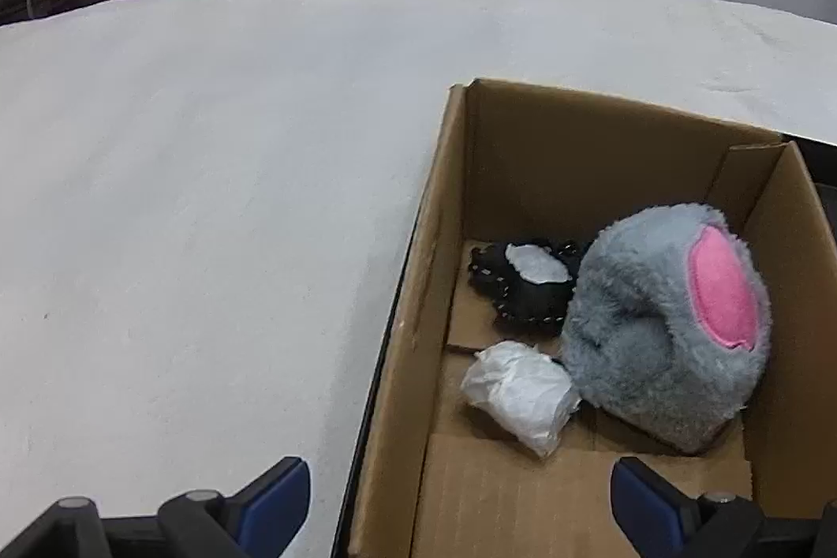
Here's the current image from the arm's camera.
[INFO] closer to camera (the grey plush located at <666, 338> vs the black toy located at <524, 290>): grey plush
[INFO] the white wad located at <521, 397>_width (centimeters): 4.0
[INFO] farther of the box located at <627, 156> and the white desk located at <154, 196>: white desk
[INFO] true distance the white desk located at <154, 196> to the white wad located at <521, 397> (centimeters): 26.9
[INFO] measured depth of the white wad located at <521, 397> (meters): 0.197
